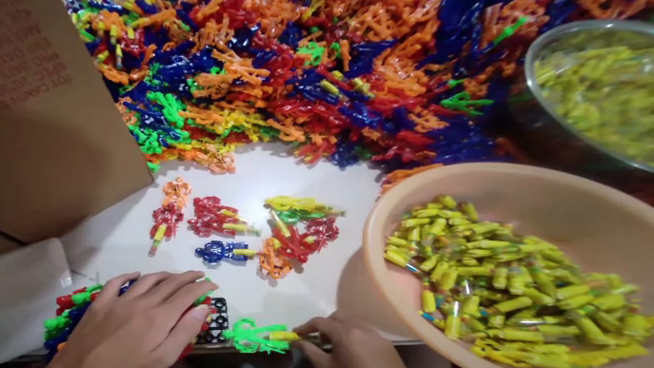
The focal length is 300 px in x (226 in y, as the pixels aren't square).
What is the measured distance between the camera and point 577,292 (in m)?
0.440

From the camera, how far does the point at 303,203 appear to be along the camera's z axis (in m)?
0.513

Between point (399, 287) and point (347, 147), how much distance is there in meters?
0.346

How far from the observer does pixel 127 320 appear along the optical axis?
20.0 cm

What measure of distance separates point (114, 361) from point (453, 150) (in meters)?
0.600

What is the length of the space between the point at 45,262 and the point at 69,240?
6.8 cm

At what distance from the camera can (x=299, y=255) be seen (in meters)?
0.429

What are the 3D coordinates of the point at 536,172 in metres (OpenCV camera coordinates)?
(0.248, -0.008, 0.513)

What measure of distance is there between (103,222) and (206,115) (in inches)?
12.10

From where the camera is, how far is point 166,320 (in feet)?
0.713

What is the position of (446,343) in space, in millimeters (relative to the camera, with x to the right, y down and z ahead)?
(121, 217, 333)

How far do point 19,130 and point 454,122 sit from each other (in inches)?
25.25

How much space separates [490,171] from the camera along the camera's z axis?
502 mm

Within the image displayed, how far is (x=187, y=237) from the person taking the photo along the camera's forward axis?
42.8 cm

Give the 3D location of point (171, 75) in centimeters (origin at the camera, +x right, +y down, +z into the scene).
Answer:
(-27.2, -26.0, 53.3)

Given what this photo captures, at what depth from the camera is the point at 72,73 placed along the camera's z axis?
0.274m

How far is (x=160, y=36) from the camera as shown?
640 mm

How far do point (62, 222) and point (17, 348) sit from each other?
0.795 feet
